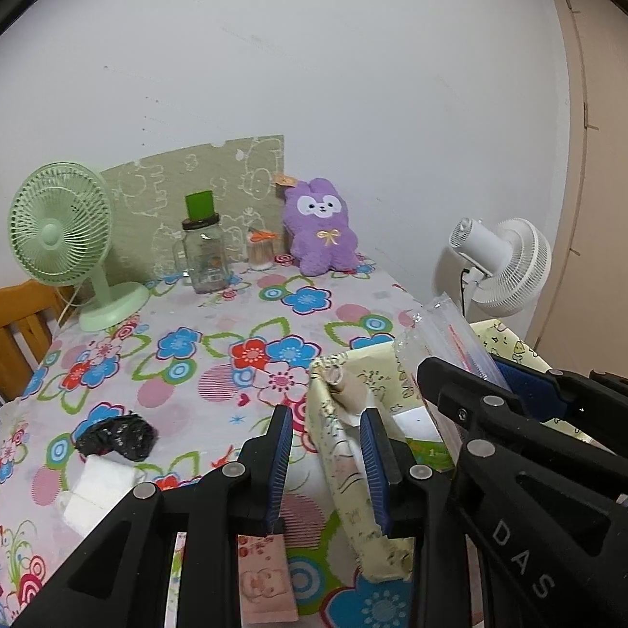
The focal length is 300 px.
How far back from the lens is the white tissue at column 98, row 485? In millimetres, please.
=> 191mm, roughly.
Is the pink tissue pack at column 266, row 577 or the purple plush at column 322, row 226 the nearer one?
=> It's the pink tissue pack.
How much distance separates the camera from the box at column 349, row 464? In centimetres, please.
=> It's roughly 14.8cm from the lens.
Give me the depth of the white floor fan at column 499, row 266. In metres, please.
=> The camera is 0.646m from the white floor fan at column 499, row 266.
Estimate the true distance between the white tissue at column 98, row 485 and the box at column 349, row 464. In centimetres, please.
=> About 23.6cm.
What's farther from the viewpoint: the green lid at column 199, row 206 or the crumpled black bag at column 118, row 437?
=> Looks like the green lid.
